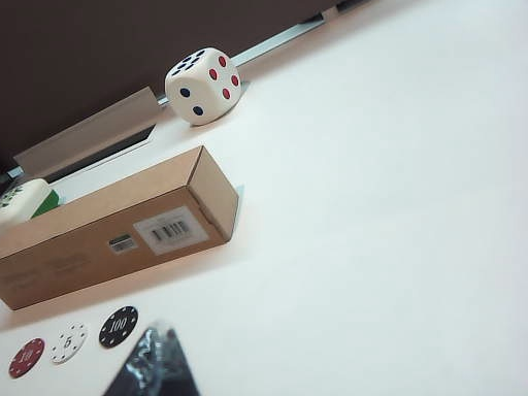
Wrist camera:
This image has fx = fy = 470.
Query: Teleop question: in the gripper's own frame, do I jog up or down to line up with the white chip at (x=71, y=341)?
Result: Down
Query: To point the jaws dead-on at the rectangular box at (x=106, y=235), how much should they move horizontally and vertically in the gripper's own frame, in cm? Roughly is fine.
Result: Left 9cm, then down 21cm
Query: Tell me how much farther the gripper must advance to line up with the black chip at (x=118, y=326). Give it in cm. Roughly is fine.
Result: 19cm
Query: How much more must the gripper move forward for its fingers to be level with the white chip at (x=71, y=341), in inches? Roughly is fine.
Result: 8in
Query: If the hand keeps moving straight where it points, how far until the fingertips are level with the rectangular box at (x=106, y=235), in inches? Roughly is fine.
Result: 10in
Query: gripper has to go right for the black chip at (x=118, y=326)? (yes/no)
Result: No
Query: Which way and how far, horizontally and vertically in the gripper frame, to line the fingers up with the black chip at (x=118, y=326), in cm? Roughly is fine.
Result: Left 7cm, then down 25cm
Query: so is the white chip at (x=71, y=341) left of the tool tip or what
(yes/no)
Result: Yes
